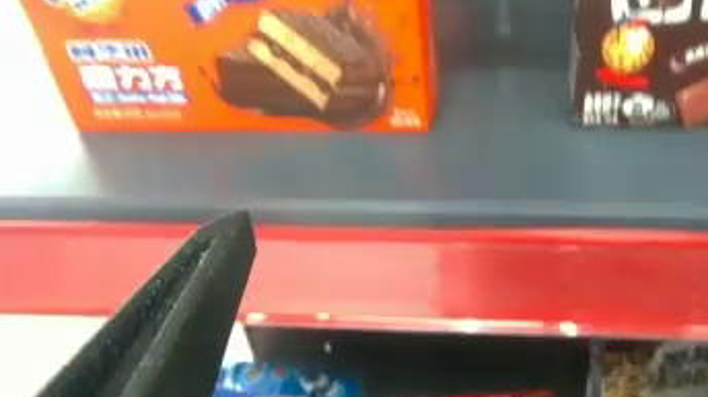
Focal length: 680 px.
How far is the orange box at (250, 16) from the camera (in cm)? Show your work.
Physical span ≈ 17.1 cm
Edges: (29, 16), (429, 16)
Span in the image = 429 − 29 = 400 px
Depth = focal length × physical span / span in the image = 680 × 17.1 / 400 = 29.1 cm
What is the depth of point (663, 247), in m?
0.252
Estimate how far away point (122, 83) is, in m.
0.303
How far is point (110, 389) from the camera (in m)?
0.083
